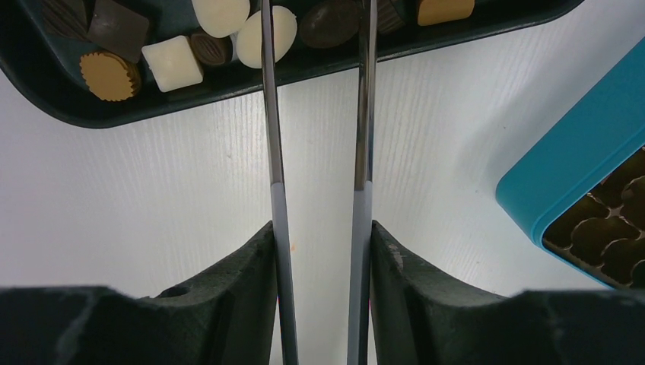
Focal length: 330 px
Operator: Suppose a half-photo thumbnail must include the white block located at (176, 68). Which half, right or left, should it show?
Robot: left
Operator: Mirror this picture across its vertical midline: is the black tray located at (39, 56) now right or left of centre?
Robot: right
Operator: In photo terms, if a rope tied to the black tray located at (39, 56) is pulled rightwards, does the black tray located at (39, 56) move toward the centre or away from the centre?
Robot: toward the centre
